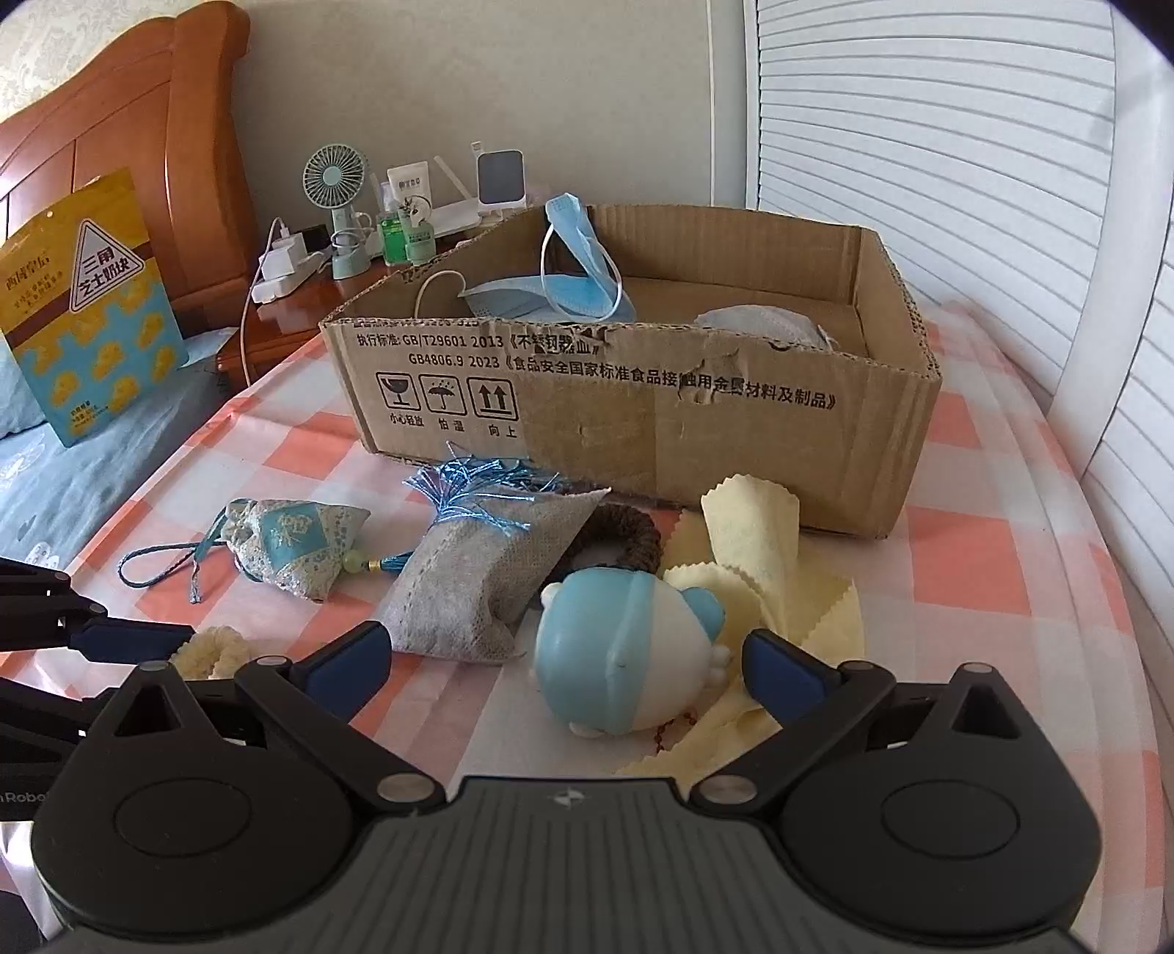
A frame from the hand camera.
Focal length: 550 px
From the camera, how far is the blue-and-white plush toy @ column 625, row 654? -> 0.126 m.
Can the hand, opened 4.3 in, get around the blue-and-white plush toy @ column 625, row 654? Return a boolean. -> True
